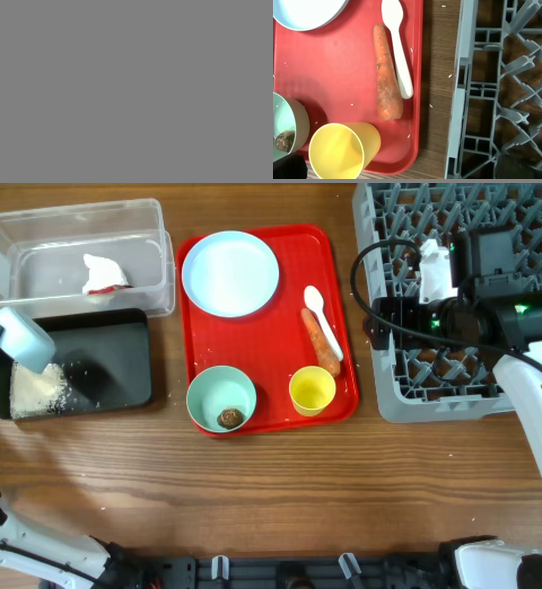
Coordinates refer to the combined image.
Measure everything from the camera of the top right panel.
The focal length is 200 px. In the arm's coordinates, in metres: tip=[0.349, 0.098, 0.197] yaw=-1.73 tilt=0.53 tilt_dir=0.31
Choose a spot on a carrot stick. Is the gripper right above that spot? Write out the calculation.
Carrot stick: pixel (388, 78)
Going straight down, the gripper lands at: (437, 119)
Gap right in the picture: about -0.065 m
Gap up in the picture: about 0.058 m
Picture right, in the arm's axes = (cos(yaw), sin(yaw)) = (cos(-1.73), sin(-1.73)) = (-0.159, -0.987)
Picture up, in the arm's axes = (-sin(yaw), cos(yaw)) = (0.987, -0.159)
Move = gap right * picture right + gap up * picture up = -0.065 * (-0.159, -0.987) + 0.058 * (0.987, -0.159) = (0.068, 0.055) m
New position = tip + move = (0.349, 0.098) + (0.068, 0.055) = (0.417, 0.153) m
Length of the move = sqrt(0.068^2 + 0.055^2) = 0.087 m
Lined up (within 0.02 m)? 0.087 >= 0.02, so no
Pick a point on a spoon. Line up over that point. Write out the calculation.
Spoon: pixel (396, 39)
Going straight down, the gripper lands at: (437, 119)
Gap right in the picture: about -0.057 m
Gap up in the picture: about 0.115 m
Picture right, in the arm's axes = (cos(yaw), sin(yaw)) = (cos(-1.73), sin(-1.73)) = (-0.159, -0.987)
Picture up, in the arm's axes = (-sin(yaw), cos(yaw)) = (0.987, -0.159)
Move = gap right * picture right + gap up * picture up = -0.057 * (-0.159, -0.987) + 0.115 * (0.987, -0.159) = (0.123, 0.038) m
New position = tip + move = (0.349, 0.098) + (0.123, 0.038) = (0.472, 0.136) m
Length of the move = sqrt(0.123^2 + 0.038^2) = 0.129 m
Lined up to begin with (within 0.02 m)? 0.129 >= 0.02, so no
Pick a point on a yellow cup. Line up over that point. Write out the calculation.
Yellow cup: pixel (340, 154)
Going straight down, the gripper lands at: (437, 119)
Gap right in the picture: about -0.135 m
Gap up in the picture: about -0.052 m
Picture right, in the arm's axes = (cos(yaw), sin(yaw)) = (cos(-1.73), sin(-1.73)) = (-0.159, -0.987)
Picture up, in the arm's axes = (-sin(yaw), cos(yaw)) = (0.987, -0.159)
Move = gap right * picture right + gap up * picture up = -0.135 * (-0.159, -0.987) + (-0.052) * (0.987, -0.159) = (-0.030, 0.142) m
New position = tip + move = (0.349, 0.098) + (-0.030, 0.142) = (0.319, 0.240) m
Length of the move = sqrt((-0.030)^2 + 0.142^2) = 0.145 m
Lined up to begin with (within 0.02 m)? 0.145 >= 0.02, so no
